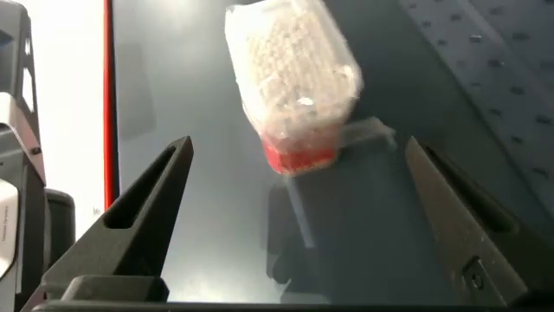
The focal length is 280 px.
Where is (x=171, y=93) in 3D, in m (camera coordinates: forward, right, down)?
(0.261, -0.097, -0.058)

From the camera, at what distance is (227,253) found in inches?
7.76

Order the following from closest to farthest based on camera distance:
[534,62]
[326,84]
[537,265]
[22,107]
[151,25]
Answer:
[537,265] < [326,84] < [534,62] < [151,25] < [22,107]

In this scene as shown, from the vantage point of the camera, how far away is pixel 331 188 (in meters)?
0.209

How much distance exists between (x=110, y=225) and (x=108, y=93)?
0.242 metres

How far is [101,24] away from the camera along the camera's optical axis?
0.313m

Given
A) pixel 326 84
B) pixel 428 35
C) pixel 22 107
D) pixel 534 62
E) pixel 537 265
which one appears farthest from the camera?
pixel 22 107

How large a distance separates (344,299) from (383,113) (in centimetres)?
14.1

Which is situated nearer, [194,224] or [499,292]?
[499,292]

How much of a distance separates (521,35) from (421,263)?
0.508ft

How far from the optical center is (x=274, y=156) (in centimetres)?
20.1

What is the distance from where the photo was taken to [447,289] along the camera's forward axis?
0.177 meters

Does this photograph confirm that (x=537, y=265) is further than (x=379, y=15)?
No

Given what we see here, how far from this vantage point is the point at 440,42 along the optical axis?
24.5cm

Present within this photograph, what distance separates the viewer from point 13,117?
373 millimetres

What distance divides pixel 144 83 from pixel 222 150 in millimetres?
111

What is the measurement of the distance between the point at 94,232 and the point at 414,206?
189 millimetres

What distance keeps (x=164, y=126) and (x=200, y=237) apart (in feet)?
0.336

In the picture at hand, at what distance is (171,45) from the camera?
0.944ft

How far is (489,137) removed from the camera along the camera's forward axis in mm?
214

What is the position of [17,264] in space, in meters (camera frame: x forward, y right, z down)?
(0.313, -0.287, 0.119)

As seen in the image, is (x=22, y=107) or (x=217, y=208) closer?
(x=217, y=208)

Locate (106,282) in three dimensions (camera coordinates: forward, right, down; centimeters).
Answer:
(6.3, -3.8, 2.8)
